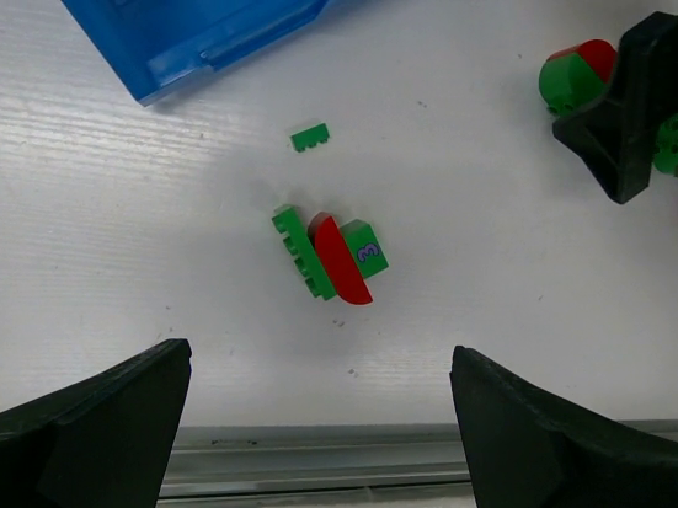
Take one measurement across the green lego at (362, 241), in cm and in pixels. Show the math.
Real size ≈ 3.8 cm
Endpoints: (352, 221), (377, 273)
Size in pixels = √((377 − 352)² + (273 − 221)²) = 58 px
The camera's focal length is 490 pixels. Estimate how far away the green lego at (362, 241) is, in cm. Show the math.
Distance from the camera = focal length × real size / size in pixels = 490 × 3.8 / 58 = 32.1 cm
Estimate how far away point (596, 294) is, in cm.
39.5
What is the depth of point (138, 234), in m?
0.31
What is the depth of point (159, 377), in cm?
12.6
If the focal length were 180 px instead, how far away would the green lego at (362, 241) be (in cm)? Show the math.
Distance from the camera = focal length × real size / size in pixels = 180 × 3.8 / 58 = 11.8 cm
